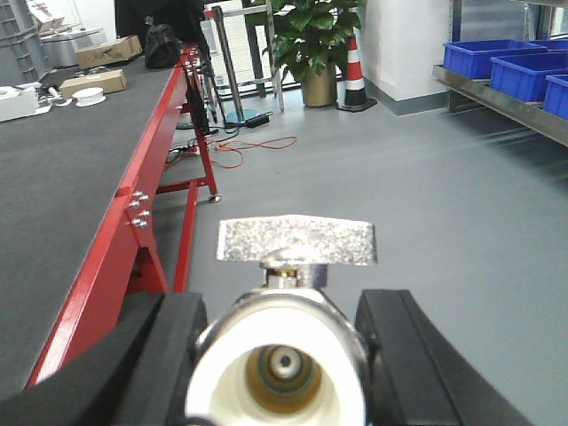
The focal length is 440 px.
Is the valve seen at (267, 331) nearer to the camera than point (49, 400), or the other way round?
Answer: The nearer one is point (49, 400).
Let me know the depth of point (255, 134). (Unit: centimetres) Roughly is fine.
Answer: It's 327 centimetres away.
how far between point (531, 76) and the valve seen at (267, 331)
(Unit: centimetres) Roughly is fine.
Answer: Looks like 241 centimetres.
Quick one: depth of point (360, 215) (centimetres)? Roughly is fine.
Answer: Roughly 211 centimetres.
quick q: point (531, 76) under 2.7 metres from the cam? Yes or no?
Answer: yes
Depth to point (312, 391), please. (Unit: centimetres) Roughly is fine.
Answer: Estimated at 11 centimetres.
